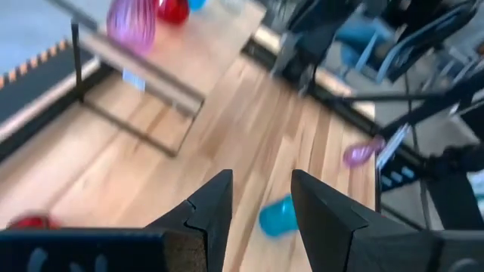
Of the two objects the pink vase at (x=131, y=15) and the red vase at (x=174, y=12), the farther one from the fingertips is the red vase.
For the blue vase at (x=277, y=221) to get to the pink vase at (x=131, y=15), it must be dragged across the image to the left.
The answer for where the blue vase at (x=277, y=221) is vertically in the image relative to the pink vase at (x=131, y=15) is down.
